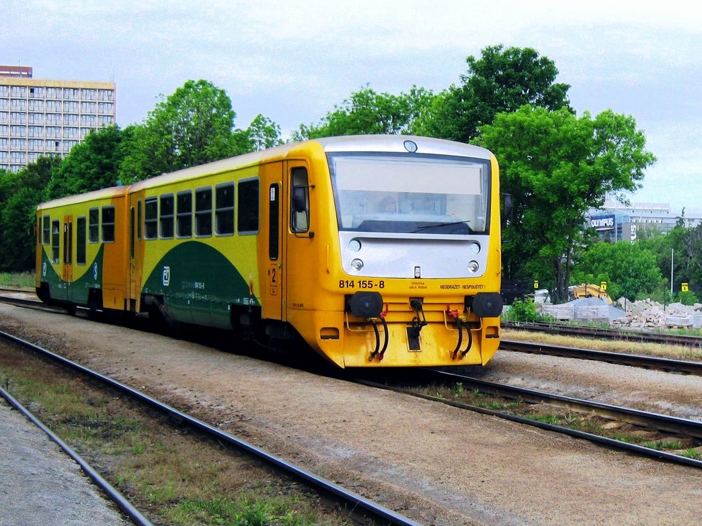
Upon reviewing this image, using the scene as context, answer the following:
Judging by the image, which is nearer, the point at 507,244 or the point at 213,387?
the point at 213,387

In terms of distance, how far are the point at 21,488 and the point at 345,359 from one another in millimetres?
6166

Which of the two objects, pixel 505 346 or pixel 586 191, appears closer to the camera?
pixel 505 346

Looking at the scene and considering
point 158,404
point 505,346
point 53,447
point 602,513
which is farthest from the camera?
point 505,346

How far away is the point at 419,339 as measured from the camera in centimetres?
1300

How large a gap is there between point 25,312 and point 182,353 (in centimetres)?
1454

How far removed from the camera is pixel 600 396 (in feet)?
39.4

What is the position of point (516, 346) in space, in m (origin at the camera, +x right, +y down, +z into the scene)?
(2.96, 1.51, 17.74)

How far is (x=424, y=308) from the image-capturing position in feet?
42.8

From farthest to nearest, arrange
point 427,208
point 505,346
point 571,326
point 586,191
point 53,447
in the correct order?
1. point 586,191
2. point 571,326
3. point 505,346
4. point 427,208
5. point 53,447

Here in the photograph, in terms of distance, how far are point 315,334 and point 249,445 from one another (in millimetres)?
4115

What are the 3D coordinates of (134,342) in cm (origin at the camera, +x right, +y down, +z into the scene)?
(-415, 153, 1888)

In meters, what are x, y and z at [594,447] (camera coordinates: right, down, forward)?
(2.16, 1.64, 8.78)

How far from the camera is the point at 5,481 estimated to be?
731 cm

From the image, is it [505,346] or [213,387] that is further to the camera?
[505,346]

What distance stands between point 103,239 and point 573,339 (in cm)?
1090

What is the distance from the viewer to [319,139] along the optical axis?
13.8 meters

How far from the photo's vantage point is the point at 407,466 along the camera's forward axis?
26.3 ft

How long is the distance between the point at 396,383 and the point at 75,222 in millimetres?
14494

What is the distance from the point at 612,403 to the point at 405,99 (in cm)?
5257

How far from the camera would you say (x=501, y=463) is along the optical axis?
8067 mm

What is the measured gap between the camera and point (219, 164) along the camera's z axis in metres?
16.4

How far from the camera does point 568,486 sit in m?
7.31
